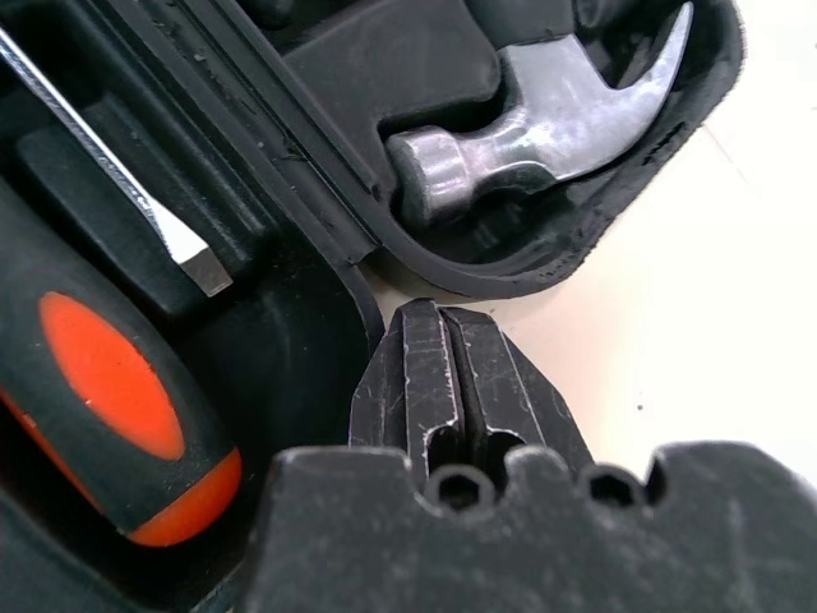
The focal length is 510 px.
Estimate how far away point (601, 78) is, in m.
0.131
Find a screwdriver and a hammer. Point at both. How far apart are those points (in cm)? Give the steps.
Screwdriver: at (97, 388), depth ≈ 7.3 cm
Hammer: at (566, 124), depth ≈ 11.7 cm
Difference across the image ≈ 9.9 cm
Depth difference = 11.7 − 7.3 = 4.4 cm
Total distance = √(difference across the image² + depth difference²) = √(9.9² + 4.4²) = 10.8 cm
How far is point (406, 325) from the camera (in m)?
0.089
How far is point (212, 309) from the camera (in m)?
0.098
